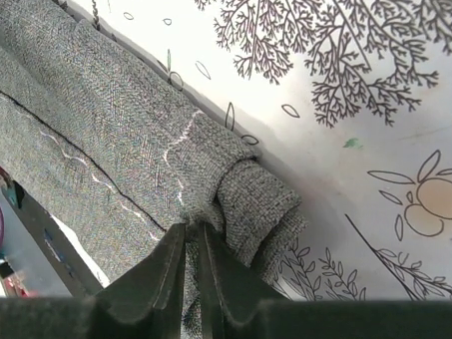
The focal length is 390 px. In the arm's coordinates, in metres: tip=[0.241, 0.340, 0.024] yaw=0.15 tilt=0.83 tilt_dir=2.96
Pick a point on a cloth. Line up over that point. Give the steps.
Cloth: at (99, 138)
Where the gripper would land: (192, 232)
Error right in the picture ≈ -0.059 m
Error up in the picture ≈ 0.016 m
Picture right, in the arm's axes = (cos(yaw), sin(yaw)) = (cos(0.15), sin(0.15)) = (0.989, 0.149)
Picture up, in the arm's axes = (-sin(yaw), cos(yaw)) = (-0.149, 0.989)
Move = error right · picture right + error up · picture up = -0.059 · (0.989, 0.149) + 0.016 · (-0.149, 0.989) = (-0.061, 0.007) m
Goal = tip + move = (0.241, 0.340) + (-0.061, 0.007) = (0.180, 0.347) m
Length of the move = √((-0.061)² + 0.007²) = 0.061 m
Lined up to begin with (within 0.02 m)? 0.061 ≥ 0.02, so no
